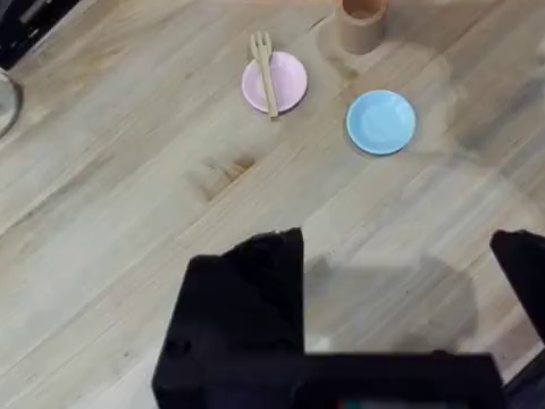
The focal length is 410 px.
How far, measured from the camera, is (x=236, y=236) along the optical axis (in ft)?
1.565

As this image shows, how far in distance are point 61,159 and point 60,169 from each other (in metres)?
0.013

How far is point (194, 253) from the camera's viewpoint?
480 mm

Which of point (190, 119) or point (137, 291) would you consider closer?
point (137, 291)

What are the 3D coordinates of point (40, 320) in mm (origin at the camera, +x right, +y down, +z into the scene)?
(-263, 132, 490)

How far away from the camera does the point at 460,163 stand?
1.499 feet

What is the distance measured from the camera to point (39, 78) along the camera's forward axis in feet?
1.831

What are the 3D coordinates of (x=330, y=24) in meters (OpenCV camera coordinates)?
(0.074, -0.225, 0.515)

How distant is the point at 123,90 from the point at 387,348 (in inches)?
17.36

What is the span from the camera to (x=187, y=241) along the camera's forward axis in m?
0.484

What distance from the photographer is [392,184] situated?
1.520ft

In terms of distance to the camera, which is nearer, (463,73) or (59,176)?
(463,73)

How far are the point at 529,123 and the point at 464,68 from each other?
0.098m

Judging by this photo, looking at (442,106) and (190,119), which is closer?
(442,106)

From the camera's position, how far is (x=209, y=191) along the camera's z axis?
0.493 m

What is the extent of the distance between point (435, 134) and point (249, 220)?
0.238 metres

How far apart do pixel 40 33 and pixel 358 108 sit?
426mm

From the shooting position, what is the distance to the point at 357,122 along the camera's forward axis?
0.479m

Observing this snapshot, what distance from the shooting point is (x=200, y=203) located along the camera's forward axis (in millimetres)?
492

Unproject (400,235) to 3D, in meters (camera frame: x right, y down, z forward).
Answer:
(0.142, 0.035, 0.450)

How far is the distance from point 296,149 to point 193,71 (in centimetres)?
16.8

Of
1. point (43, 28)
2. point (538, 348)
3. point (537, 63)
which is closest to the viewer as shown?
point (538, 348)

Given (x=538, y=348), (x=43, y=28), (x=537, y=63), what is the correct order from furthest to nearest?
(x=43, y=28) → (x=537, y=63) → (x=538, y=348)
